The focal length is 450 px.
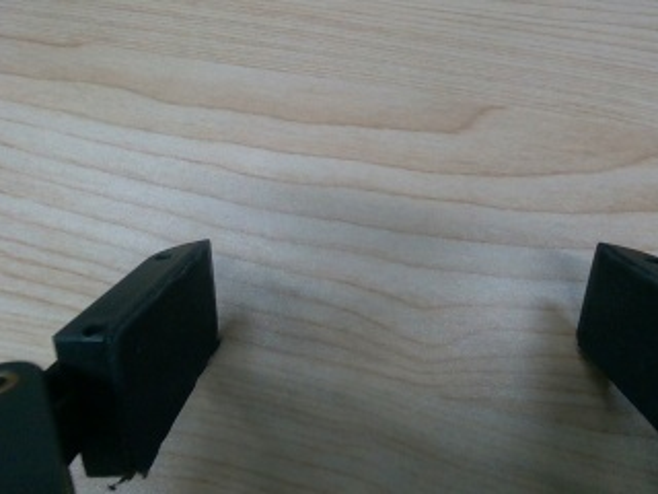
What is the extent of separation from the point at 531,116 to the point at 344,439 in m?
0.102

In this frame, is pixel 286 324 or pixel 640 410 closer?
pixel 640 410

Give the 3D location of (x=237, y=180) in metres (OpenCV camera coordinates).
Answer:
(-0.024, -0.018, 0.122)

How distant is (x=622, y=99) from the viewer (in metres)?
0.129

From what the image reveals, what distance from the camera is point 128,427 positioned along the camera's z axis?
63mm

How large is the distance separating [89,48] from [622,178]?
0.168m

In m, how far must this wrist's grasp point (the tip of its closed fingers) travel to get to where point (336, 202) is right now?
0.023

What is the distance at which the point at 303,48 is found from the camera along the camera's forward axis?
0.476 feet

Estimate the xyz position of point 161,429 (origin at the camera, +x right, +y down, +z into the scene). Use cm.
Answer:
(-2.6, 2.8, 7.1)

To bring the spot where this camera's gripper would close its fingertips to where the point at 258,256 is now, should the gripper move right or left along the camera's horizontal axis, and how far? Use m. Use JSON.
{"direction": "left", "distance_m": 0.032}

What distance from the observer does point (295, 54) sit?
144 mm

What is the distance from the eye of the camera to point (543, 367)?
0.309 feet

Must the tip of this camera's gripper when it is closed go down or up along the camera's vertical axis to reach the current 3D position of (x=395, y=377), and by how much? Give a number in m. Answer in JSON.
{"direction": "down", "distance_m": 0.022}

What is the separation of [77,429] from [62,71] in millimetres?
127

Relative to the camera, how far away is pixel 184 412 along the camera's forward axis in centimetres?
9.5

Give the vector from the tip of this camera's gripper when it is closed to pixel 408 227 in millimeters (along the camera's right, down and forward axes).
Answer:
(5, -11, 1)

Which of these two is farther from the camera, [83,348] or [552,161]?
[552,161]

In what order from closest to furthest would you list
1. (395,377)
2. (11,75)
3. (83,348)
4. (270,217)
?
1. (83,348)
2. (395,377)
3. (270,217)
4. (11,75)

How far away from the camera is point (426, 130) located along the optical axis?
0.415ft

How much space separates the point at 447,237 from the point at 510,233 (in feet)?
0.053

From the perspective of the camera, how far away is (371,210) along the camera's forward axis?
11.5 cm

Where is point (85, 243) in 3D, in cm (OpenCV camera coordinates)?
(-6.1, -0.1, 11.5)

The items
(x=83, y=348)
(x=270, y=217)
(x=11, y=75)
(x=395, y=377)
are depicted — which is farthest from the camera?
(x=11, y=75)

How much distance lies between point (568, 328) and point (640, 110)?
7.6 centimetres

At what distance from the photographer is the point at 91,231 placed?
0.383 feet

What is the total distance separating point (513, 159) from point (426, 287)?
46mm
